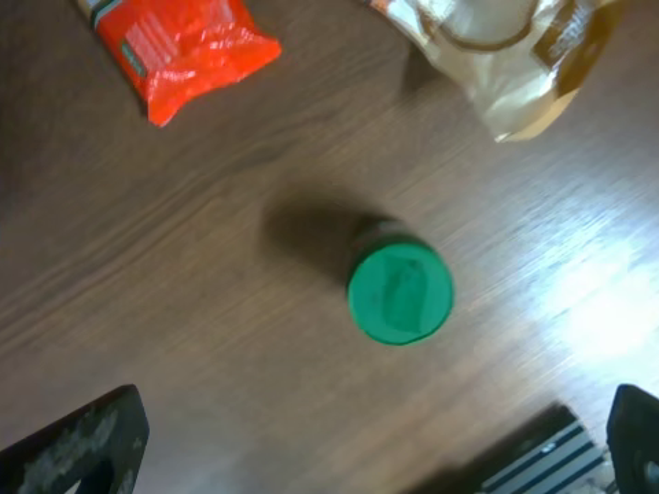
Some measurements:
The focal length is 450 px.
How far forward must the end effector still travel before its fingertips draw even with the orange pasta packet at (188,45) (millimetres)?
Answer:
233mm.
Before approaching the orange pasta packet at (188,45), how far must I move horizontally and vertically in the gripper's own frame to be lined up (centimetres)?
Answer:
12.3cm to the left, 7.0cm up.
